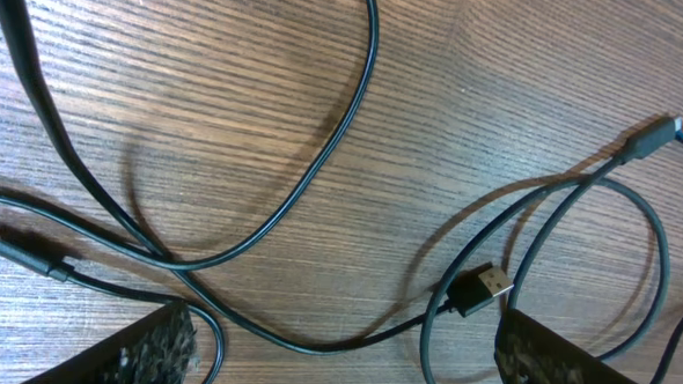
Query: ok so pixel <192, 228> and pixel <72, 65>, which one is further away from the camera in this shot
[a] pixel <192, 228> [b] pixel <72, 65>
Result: [a]
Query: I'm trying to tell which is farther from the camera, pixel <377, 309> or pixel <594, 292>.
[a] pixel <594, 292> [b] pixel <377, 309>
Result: [a]
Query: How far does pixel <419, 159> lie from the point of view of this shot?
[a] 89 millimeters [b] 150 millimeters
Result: [b]
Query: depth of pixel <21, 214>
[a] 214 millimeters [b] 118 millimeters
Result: [b]
